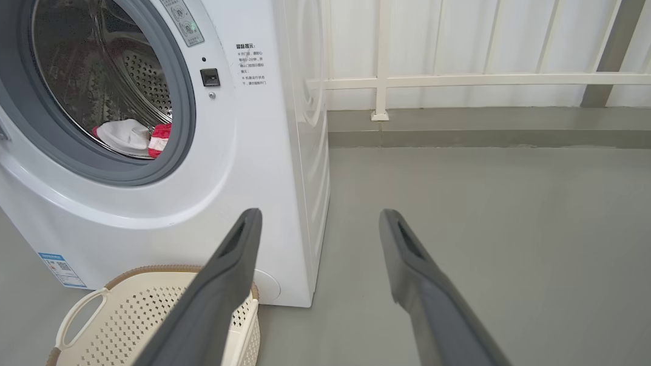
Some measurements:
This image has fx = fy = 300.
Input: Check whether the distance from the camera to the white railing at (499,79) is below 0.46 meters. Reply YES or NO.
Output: NO
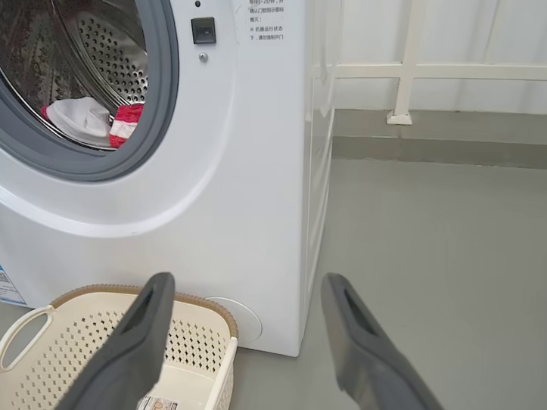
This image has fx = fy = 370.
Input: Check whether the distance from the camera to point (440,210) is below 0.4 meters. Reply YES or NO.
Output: NO
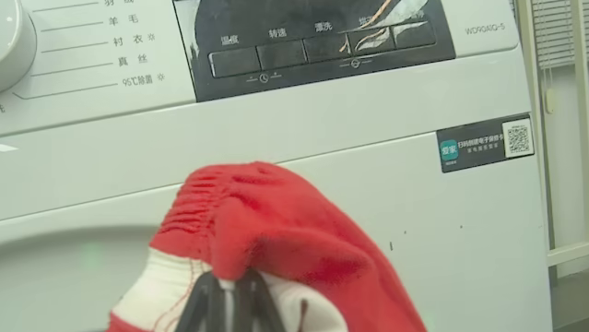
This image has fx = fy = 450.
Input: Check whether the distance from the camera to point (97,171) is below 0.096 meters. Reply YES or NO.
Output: NO
